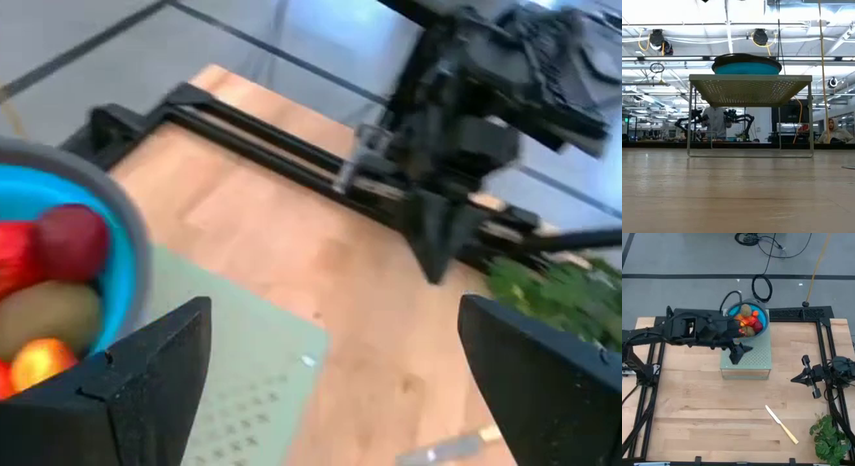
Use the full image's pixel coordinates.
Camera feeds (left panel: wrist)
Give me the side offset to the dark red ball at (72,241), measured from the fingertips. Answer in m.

left by 0.140 metres

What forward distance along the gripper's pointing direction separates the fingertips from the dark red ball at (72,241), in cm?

about 13.0 centimetres

